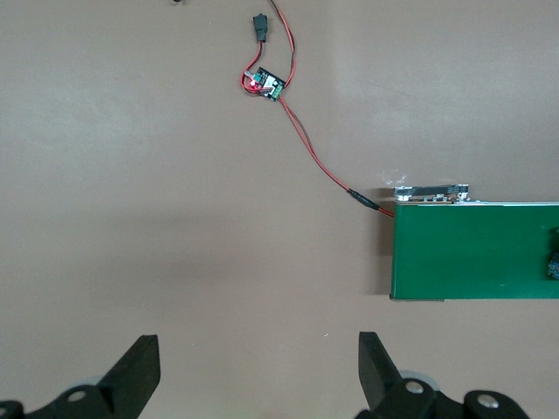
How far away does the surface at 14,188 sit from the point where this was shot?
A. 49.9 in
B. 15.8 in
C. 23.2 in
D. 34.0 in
C

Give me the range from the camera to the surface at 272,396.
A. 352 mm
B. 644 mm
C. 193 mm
B

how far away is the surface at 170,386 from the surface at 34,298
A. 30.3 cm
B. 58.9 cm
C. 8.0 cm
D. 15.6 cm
A

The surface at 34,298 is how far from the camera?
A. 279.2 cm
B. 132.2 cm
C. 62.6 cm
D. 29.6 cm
C

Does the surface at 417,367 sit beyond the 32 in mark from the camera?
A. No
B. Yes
A

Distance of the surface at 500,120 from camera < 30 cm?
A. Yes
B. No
B

